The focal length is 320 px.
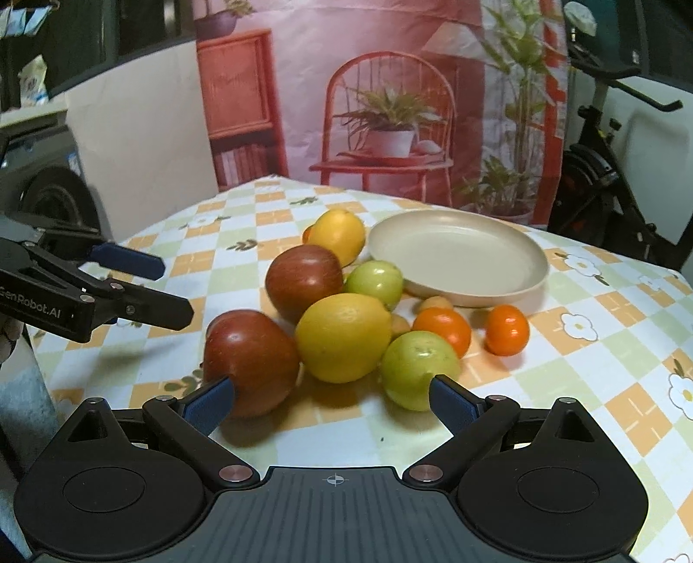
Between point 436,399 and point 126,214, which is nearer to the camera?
point 436,399

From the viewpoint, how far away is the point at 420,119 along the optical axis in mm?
836

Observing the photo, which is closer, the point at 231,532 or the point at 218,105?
the point at 231,532

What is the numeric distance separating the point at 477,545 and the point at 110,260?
0.818 ft

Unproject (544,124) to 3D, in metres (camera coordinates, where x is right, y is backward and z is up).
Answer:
(0.771, -0.850, 0.644)

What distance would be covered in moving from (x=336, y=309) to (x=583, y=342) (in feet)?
0.712

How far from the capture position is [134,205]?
112.1cm

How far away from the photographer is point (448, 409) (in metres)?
0.112

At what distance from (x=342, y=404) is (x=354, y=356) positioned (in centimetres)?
3.5

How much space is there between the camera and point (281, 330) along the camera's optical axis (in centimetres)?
18.6

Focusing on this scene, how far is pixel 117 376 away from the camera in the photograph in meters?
0.223

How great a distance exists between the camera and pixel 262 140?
0.816 meters

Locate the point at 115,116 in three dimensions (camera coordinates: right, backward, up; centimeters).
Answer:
(-84.0, -89.0, 72.5)

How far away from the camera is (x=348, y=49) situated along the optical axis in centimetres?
69.0

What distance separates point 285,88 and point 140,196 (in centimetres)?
76.8

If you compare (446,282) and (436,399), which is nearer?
(436,399)

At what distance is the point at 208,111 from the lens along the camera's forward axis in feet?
2.414
